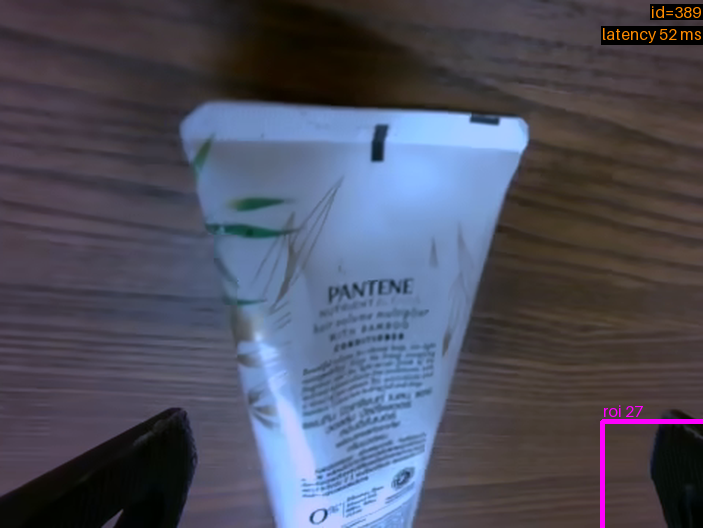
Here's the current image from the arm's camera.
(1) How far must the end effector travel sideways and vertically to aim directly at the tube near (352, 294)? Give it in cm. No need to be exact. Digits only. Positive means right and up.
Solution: (-2, 2)
